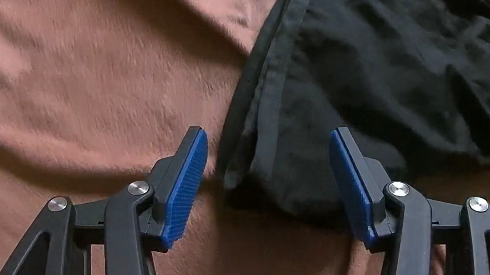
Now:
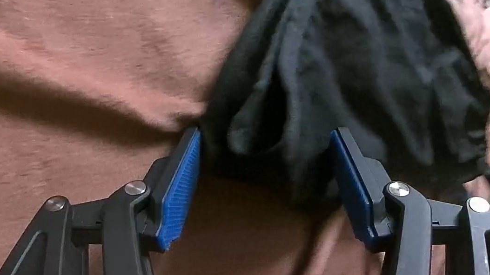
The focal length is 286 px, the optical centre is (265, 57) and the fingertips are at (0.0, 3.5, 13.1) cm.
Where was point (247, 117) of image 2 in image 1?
[236, 160]
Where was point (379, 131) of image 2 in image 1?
[389, 138]
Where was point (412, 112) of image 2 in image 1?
[427, 107]
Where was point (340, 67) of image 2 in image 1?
[332, 92]
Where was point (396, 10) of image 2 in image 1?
[393, 10]
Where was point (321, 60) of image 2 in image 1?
[309, 93]
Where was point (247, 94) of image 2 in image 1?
[237, 142]
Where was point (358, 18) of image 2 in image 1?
[342, 40]
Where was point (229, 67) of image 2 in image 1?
[228, 122]
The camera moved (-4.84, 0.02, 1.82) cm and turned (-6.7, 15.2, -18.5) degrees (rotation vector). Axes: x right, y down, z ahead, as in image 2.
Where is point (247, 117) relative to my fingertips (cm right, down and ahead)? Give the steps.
Same point in image 1: (236, 160)
Lens distortion: small
With the camera's turn undone = (236, 160) rotated by (6.7, -15.2, 18.5) degrees = (131, 103)
Parallax in x = 131 - 247 = -116 px
Pixels from centre = 131 - 265 = -134 px
Depth = (focal length * move right - pixels from centre * move ahead) / parallax = (286 * (-4.84) - (-134) * 1.82) / (-116) = (-1384.24 - (-243.88)) / (-116) = -1140.36 / (-116) = 9.8 cm
Right of the camera = (x - centre x) * depth / focal length = (247 - 265) * 9.8 / 286 = -0.6 cm
Down from the camera = (y - centre y) * depth / focal length = (117 - 57) * 9.8 / 286 = 2.1 cm
Offset = (right, down, depth) - fingertips = (-0.6, 2.1, 9.8) - (0.0, 3.5, 13.1) = (-0.6, -1.4, -3.3) cm
Between the fingers? no
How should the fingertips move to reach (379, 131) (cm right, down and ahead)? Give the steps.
Same point in image 1: (389, 138)
Lens distortion: large, but it has little effect on this depth
With the camera's turn undone = (389, 138) rotated by (6.7, -15.2, 18.5) degrees = (282, 120)
Parallax in x = 282 - 379 = -97 px
Pixels from centre = 282 - 265 = 17 px
Depth = (focal length * move right - pixels from centre * move ahead) / parallax = (286 * (-4.84) - 17 * 1.82) / (-97) = (-1384.24 - 30.94) / (-97) = -1415.18 / (-97) = 14.6 cm
Right of the camera: about 6.3 cm
Down from the camera: about 4.1 cm
Offset = (right, down, depth) - fingertips = (6.3, 4.1, 14.6) - (0.0, 3.5, 13.1) = (6.3, 0.6, 1.5) cm
Between the fingers? no
